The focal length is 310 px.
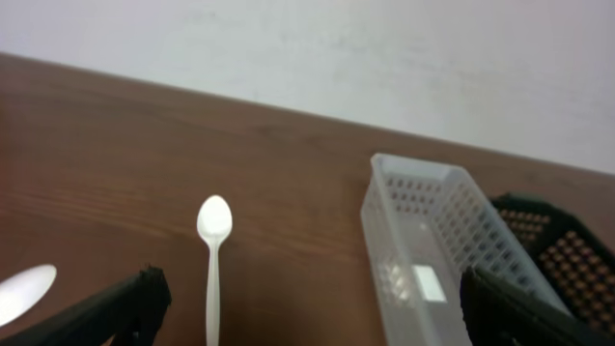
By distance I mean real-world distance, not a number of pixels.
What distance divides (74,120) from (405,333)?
19.91 inches

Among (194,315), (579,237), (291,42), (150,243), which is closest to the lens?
(194,315)

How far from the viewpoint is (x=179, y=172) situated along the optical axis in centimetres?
41.4

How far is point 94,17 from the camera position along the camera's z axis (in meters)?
0.524

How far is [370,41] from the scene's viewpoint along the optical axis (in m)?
0.540

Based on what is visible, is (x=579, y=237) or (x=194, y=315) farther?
(x=579, y=237)

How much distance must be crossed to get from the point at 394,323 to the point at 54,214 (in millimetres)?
355

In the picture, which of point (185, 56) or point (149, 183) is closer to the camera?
point (149, 183)

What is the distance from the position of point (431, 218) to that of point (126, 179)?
1.307ft

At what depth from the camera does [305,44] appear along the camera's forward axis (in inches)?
21.52

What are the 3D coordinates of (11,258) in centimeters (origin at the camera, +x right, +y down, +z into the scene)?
(-26.5, 7.6, 28.0)

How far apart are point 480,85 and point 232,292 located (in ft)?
1.852

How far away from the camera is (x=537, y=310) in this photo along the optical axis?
6.7 centimetres

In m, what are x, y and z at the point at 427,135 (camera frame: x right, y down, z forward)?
(0.251, -0.078, 0.654)

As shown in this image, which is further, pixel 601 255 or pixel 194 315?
pixel 601 255

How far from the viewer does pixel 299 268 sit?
33.7 centimetres

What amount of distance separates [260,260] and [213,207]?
0.271 ft

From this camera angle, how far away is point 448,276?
36.7 cm

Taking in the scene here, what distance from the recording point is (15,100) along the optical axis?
45.9 cm

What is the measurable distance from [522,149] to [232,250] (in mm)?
657

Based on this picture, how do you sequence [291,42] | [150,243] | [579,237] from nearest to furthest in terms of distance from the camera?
[150,243], [579,237], [291,42]

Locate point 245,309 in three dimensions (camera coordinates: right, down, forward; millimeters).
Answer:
(-57, 126, 288)

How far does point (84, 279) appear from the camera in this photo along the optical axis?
27.8 centimetres
